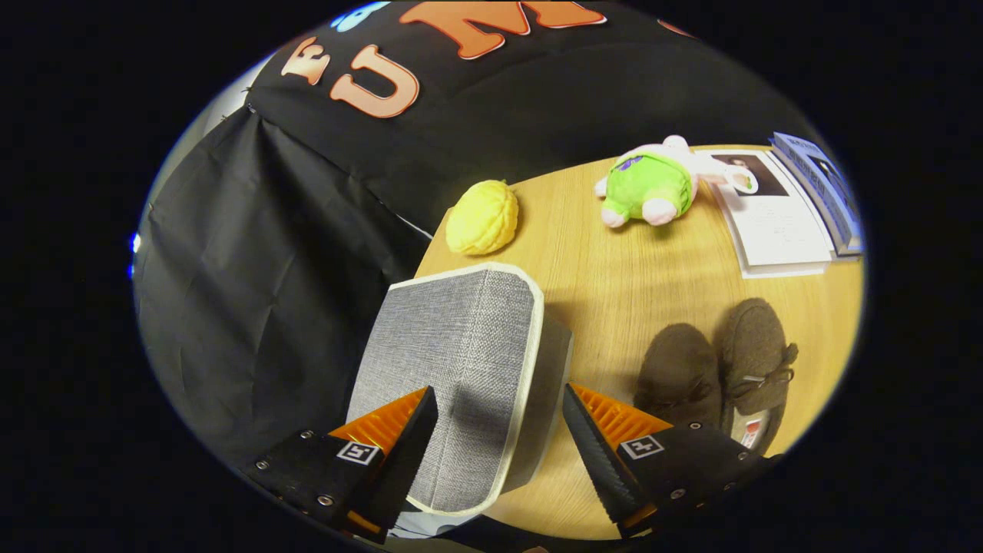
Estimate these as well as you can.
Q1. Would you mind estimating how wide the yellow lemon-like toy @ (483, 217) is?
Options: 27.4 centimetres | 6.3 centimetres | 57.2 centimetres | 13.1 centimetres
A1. 13.1 centimetres

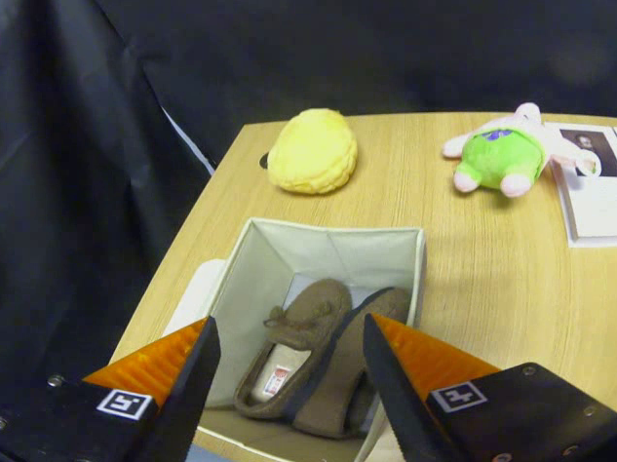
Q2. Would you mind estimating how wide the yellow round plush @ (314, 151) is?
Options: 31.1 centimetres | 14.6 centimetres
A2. 14.6 centimetres

